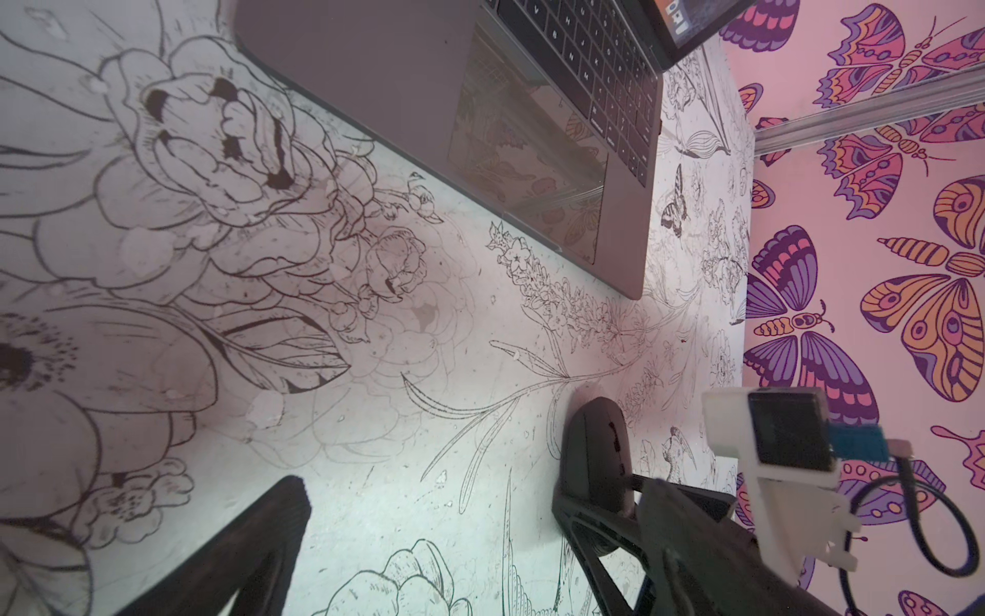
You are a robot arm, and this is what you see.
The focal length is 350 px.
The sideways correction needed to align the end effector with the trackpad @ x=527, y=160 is 0.03 m right.
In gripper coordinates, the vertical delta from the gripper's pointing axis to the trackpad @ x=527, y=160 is 0.07 m up.
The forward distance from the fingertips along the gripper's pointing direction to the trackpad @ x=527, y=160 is 0.15 m.
